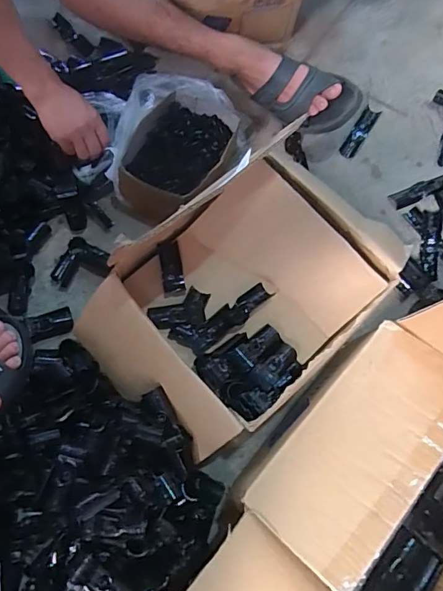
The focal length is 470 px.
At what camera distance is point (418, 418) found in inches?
23.41

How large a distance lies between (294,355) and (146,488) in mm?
264

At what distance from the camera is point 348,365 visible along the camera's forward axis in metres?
0.629

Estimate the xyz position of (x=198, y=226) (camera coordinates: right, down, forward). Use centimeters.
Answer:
(-3.9, -11.0, 72.1)

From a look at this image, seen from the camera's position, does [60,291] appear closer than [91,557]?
No

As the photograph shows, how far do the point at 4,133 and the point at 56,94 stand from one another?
10.9 cm

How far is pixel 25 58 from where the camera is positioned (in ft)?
2.234

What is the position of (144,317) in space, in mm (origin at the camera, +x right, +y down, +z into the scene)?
(-106, 28, 616)

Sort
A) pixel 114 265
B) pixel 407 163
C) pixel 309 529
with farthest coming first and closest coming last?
pixel 407 163, pixel 114 265, pixel 309 529

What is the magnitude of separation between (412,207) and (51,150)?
65.9 cm

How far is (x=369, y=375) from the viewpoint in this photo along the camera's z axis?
0.622 metres

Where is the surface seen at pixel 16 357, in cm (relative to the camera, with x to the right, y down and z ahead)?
(-29.7, 8.6, 64.6)

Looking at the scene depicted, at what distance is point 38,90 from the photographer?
70.0cm

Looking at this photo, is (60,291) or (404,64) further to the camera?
(404,64)

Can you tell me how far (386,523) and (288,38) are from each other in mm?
908

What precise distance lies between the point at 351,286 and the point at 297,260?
0.274 feet

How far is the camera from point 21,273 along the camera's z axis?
2.309 ft

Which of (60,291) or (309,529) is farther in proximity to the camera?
(60,291)

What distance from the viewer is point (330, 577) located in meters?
0.519

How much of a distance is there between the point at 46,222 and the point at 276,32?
60.6cm

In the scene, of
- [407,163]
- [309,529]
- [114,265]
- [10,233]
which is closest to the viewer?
[309,529]

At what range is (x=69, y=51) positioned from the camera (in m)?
0.918

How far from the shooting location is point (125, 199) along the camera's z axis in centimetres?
79.2
